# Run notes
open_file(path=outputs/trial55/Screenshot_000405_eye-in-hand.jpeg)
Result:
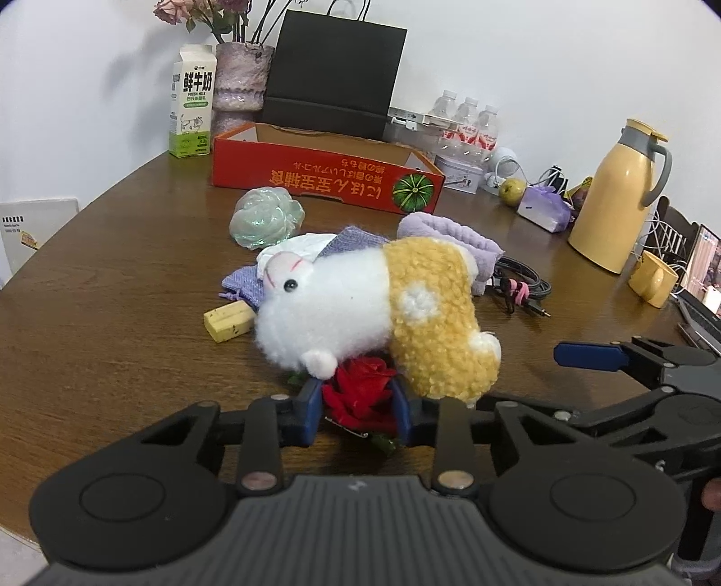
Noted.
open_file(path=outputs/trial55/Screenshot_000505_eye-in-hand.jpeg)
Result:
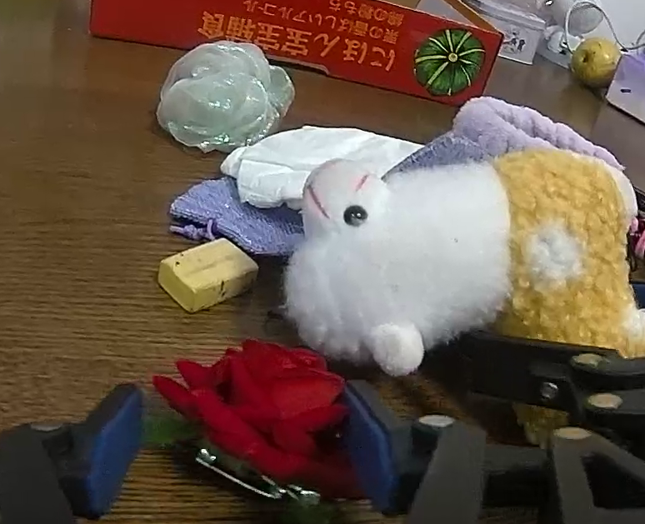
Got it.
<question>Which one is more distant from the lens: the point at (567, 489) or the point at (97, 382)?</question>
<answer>point at (97, 382)</answer>
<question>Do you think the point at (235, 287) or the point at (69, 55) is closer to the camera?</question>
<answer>point at (235, 287)</answer>
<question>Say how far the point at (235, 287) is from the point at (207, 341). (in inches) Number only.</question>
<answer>1.1</answer>
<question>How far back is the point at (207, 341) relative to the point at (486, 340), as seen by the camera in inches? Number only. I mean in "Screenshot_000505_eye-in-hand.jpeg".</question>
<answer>1.3</answer>
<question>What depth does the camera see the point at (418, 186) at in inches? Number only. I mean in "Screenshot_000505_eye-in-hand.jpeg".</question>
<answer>7.2</answer>
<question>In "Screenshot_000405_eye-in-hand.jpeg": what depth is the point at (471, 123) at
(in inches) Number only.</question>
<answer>29.1</answer>
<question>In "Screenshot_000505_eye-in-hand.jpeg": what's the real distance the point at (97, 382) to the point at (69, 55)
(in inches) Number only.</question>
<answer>12.0</answer>
